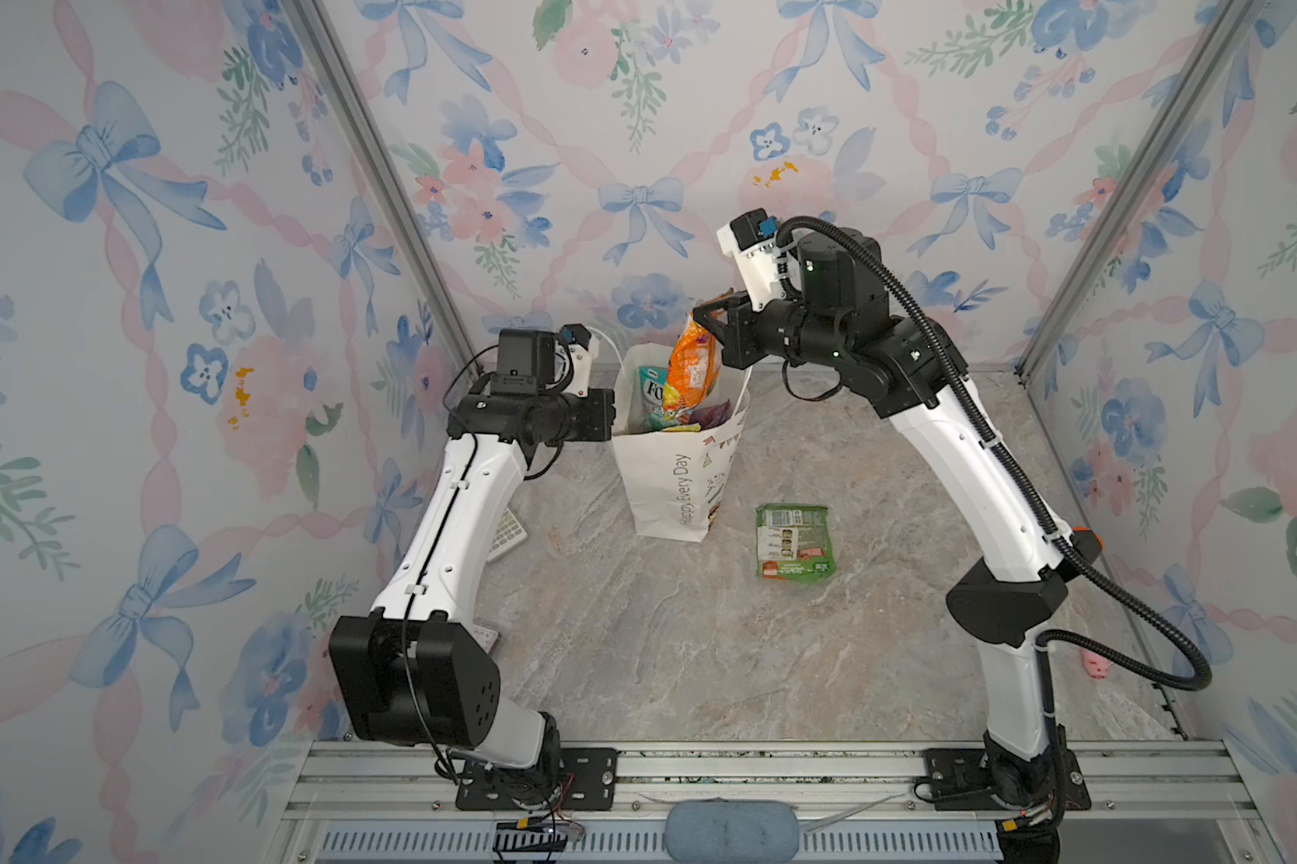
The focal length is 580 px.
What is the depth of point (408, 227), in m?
0.978
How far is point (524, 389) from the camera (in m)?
0.613
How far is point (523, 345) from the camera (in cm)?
61.0
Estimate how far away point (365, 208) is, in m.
0.909
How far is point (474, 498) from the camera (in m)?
0.499
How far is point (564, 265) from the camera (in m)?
1.080
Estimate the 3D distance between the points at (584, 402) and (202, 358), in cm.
38.5
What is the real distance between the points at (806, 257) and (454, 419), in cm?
35.7
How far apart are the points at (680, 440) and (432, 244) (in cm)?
62.9
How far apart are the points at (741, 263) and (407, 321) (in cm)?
73.2
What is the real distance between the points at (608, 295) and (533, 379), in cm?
56.6
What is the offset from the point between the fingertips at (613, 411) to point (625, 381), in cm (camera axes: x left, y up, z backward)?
-1.0, 4.6, -5.1
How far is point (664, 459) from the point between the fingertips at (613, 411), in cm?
10.1
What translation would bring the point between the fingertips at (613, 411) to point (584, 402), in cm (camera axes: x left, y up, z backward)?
1.7, 0.9, 10.4
